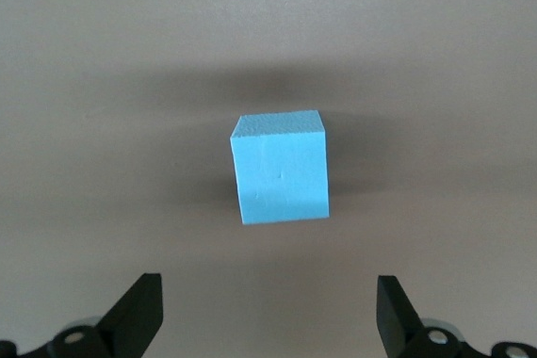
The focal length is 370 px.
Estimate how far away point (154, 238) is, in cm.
31.8
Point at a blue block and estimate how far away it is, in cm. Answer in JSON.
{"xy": [281, 167], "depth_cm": 23.8}
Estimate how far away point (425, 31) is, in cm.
26.9
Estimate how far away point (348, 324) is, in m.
0.358
